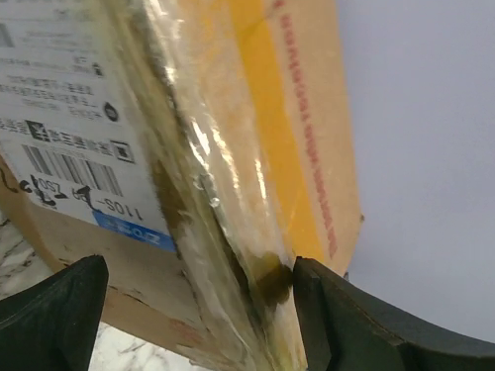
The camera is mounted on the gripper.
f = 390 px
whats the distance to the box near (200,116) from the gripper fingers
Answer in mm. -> 66 mm
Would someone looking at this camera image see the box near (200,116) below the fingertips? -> no
